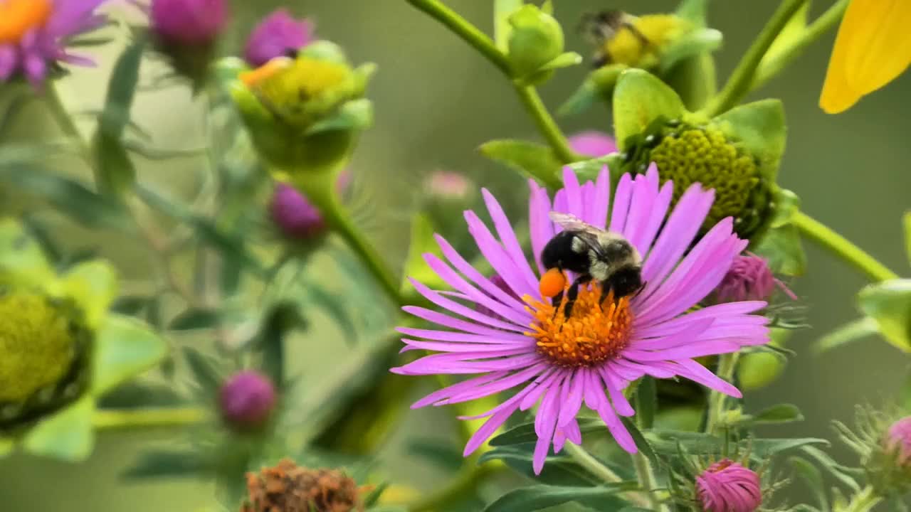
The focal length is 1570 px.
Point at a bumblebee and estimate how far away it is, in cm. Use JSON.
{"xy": [588, 262], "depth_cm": 17.1}
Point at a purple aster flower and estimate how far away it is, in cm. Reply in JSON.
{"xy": [591, 327], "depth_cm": 17.5}
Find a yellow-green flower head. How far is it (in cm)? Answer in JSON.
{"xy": [303, 107], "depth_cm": 21.0}
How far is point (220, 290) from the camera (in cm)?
29.4
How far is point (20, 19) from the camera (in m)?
0.250
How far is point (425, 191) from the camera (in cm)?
29.3
